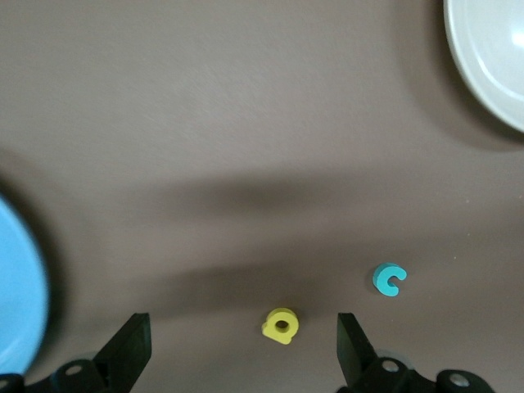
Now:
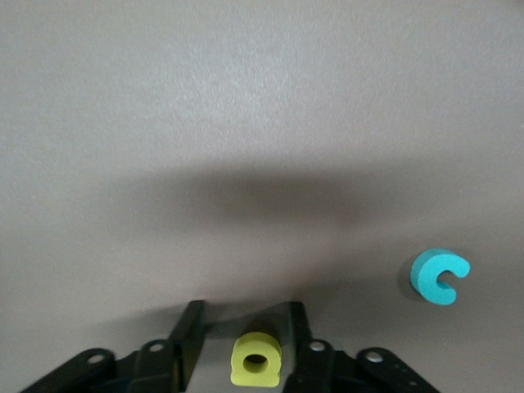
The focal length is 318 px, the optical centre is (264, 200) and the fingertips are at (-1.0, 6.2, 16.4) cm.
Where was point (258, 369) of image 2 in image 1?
[282, 331]
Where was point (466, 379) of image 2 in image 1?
[402, 342]
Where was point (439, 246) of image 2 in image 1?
[390, 261]
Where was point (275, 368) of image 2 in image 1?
[292, 333]
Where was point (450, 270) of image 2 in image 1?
[395, 276]
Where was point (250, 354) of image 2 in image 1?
[280, 319]
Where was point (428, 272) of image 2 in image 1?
[383, 276]
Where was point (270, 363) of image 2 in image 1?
[288, 329]
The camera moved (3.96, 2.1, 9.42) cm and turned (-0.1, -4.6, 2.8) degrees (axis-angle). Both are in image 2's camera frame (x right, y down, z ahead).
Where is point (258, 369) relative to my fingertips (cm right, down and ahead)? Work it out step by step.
In image 1: (282, 331)
Lens distortion: small
With the camera's turn undone = (282, 331) rotated by (0.1, 4.6, -2.8) degrees = (314, 330)
Shift in x = 314 - 258 = 56 px
Pixels from centre = 314 - 264 = 50 px
Depth = (focal length * move right - pixels from centre * move ahead) / shift = (318 * 3.96 - 50 * 9.42) / 56 = (1259.28 - 471) / 56 = 788.28 / 56 = 14.1 cm
Right of the camera = (x - centre x) * depth / focal length = (258 - 264) * 14.1 / 318 = -0.3 cm
Down from the camera = (y - centre y) * depth / focal length = (369 - 200) * 14.1 / 318 = 7.5 cm
Offset = (right, down, depth) - fingertips = (-0.3, 7.5, 14.1) - (-1.0, 6.2, 16.4) = (0.7, 1.3, -2.3) cm
Between the fingers? maybe
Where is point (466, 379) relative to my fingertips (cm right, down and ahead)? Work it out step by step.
In image 1: (402, 342)
Lens distortion: small
With the camera's turn undone = (402, 342) rotated by (0.1, 4.6, -2.8) degrees = (441, 339)
Shift in y = 339 - 379 = -40 px
Pixels from centre = 339 - 200 = 139 px
Depth = (focal length * move down - pixels from centre * move ahead) / shift = (318 * 2.1 - 139 * 9.42) / (-40) = (667.8 - 1309.38) / (-40) = -641.58 / (-40) = 16.0 cm
Right of the camera ~ 10.2 cm
Down from the camera ~ 9.1 cm
Offset = (right, down, depth) - fingertips = (10.2, 9.1, 16.0) - (-1.0, 6.2, 16.4) = (11.2, 2.9, -0.4) cm
Between the fingers? no
